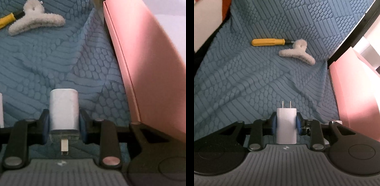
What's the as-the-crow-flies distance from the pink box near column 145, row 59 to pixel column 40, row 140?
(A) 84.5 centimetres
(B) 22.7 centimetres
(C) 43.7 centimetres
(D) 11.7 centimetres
D
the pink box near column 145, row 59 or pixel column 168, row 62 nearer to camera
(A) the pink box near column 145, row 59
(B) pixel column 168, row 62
B
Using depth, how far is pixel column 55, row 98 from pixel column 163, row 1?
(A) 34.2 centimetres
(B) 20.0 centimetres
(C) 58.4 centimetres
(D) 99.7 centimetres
A
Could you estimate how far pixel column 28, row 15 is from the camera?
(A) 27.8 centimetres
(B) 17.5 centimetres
A
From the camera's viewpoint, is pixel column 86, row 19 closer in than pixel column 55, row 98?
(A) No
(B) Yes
A
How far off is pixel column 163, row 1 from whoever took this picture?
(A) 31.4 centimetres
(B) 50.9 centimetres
A
